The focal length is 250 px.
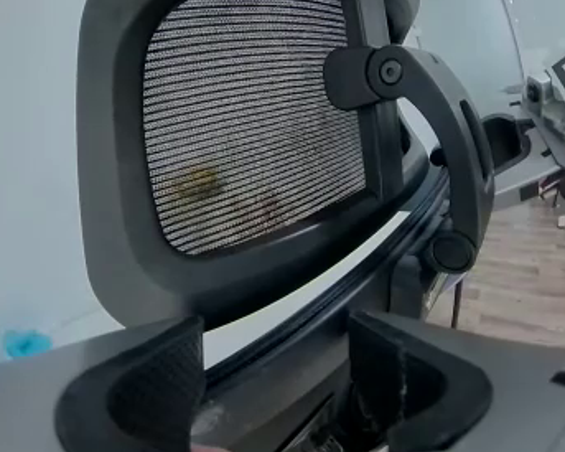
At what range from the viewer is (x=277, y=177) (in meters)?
0.109

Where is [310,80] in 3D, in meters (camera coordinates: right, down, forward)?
(0.014, -0.069, 0.105)

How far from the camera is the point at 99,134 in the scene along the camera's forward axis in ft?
0.262

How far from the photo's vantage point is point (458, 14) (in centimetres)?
141.4

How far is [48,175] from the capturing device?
0.512 metres

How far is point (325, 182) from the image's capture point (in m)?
0.117

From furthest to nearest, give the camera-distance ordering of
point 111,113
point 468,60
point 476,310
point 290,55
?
point 468,60, point 476,310, point 290,55, point 111,113

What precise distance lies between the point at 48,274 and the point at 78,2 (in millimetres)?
821

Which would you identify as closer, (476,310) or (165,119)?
(165,119)

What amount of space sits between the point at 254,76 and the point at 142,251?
0.088m

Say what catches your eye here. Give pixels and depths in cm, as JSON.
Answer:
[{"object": "headrest", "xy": [236, 119], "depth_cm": 9.8}]

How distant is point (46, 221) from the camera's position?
52.8 centimetres

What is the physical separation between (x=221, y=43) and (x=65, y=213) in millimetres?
747

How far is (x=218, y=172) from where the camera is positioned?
3.93 inches

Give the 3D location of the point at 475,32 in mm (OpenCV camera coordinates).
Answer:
(1683, -1565, 1417)

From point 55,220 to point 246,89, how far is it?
758mm

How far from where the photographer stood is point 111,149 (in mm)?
81

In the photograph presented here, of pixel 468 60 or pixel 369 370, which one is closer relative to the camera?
pixel 369 370
